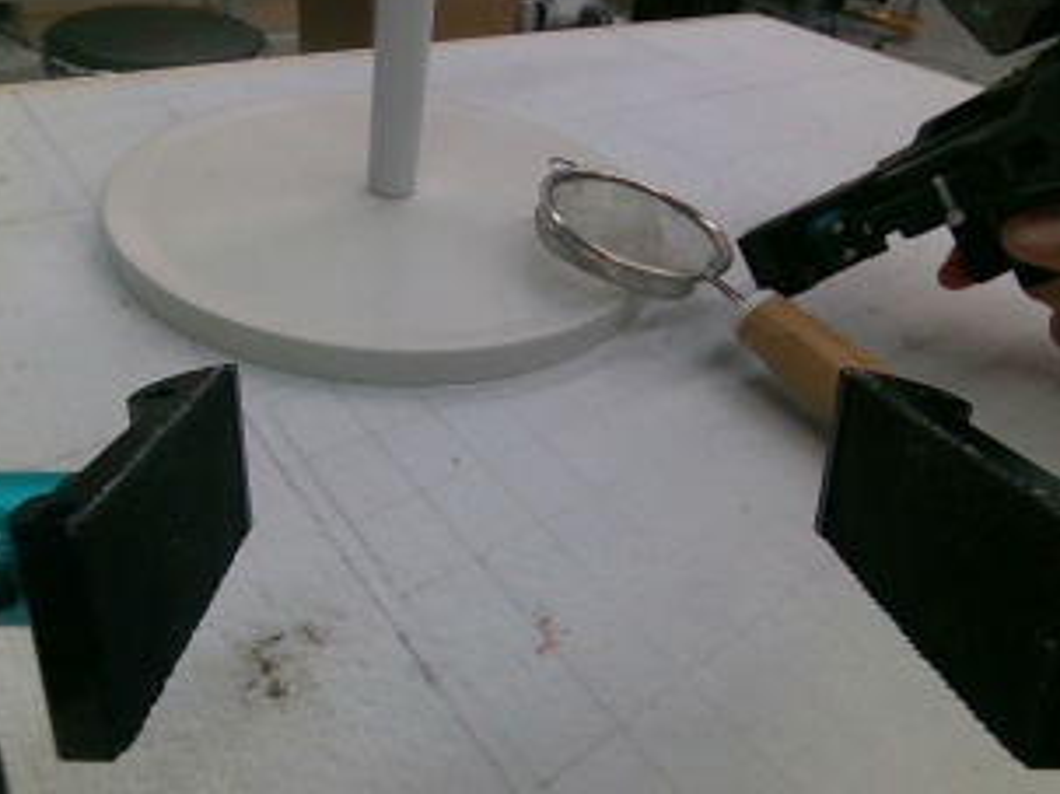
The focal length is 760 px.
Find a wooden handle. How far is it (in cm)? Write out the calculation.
Pixel: (792, 341)
Opposite edges: (778, 374), (825, 327)
Span in pixels = √((825 − 778)² + (374 − 327)²) = 66 px
True span ≈ 1.9 cm
Distance from the camera = focal length × true span / span in pixels = 760 × 1.9 / 66 = 21.9 cm
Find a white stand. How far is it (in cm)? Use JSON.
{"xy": [341, 281], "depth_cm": 24.3}
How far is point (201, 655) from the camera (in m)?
0.151
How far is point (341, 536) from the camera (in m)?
0.178
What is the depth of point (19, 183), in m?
0.293
